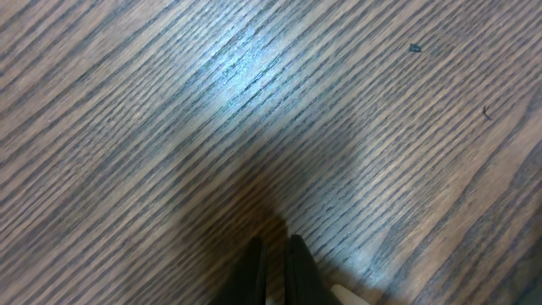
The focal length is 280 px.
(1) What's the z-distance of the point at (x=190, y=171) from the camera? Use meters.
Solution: approx. 0.099 m
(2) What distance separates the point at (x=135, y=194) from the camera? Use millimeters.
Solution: approx. 98 mm
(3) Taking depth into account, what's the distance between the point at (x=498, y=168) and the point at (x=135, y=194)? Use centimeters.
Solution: approx. 13.5 cm
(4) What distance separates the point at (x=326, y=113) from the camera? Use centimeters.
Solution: approx. 9.9 cm
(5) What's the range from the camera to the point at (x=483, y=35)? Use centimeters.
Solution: approx. 9.9 cm
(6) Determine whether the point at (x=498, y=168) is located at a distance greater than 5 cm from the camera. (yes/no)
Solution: yes
